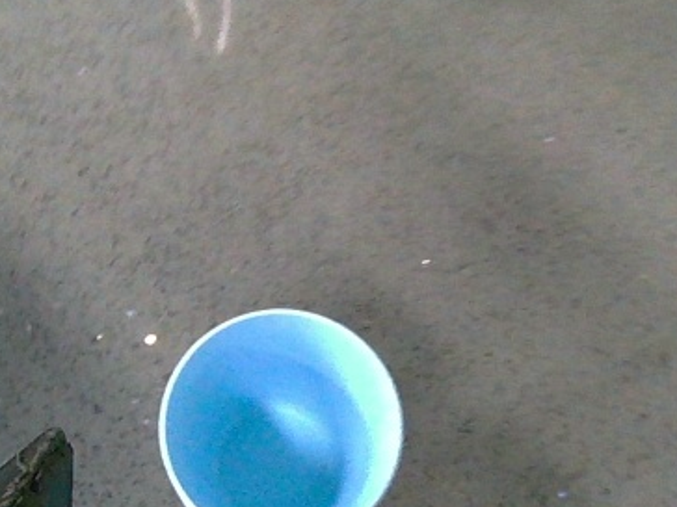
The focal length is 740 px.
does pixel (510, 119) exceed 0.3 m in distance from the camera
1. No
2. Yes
2. Yes
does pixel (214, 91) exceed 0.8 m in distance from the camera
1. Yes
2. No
2. No
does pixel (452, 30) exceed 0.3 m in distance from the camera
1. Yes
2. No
1. Yes
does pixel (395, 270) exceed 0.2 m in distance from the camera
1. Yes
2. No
1. Yes
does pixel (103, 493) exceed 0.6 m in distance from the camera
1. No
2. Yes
1. No
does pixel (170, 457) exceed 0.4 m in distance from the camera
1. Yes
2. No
2. No
